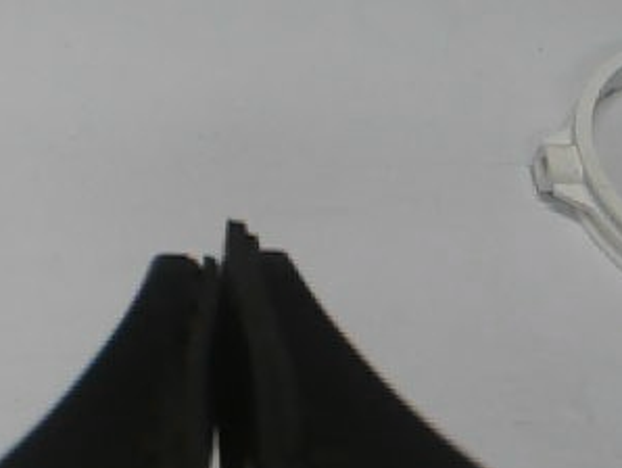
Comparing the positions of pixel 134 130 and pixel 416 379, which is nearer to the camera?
pixel 416 379

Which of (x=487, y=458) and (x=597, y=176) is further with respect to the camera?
(x=597, y=176)

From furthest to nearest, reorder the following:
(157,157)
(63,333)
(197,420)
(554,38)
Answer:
(554,38)
(157,157)
(63,333)
(197,420)

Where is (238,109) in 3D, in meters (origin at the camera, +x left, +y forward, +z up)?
(0.028, 0.400, 0.048)

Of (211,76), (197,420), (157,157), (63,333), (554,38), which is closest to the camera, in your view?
(197,420)

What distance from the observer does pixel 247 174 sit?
385 millimetres

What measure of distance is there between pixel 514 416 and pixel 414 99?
13.2 centimetres

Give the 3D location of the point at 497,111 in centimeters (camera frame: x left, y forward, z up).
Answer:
(-7.5, 42.1, 5.0)

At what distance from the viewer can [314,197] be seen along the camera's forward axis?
38.4cm

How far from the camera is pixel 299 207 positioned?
381mm

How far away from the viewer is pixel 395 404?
0.090 metres

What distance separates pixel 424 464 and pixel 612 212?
12.56 inches

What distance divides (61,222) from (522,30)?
0.218 meters

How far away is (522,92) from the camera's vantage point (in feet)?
1.405

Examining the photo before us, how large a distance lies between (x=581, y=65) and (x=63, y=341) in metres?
0.246

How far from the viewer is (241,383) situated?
0.352 ft

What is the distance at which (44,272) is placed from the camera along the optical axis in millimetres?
350

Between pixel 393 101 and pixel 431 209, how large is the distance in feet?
0.171

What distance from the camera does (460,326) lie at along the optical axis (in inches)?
14.40

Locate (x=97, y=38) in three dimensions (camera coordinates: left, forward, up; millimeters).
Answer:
(87, 408, 79)

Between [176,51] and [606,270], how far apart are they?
0.602ft

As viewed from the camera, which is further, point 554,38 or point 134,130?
point 554,38

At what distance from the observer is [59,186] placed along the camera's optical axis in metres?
0.368
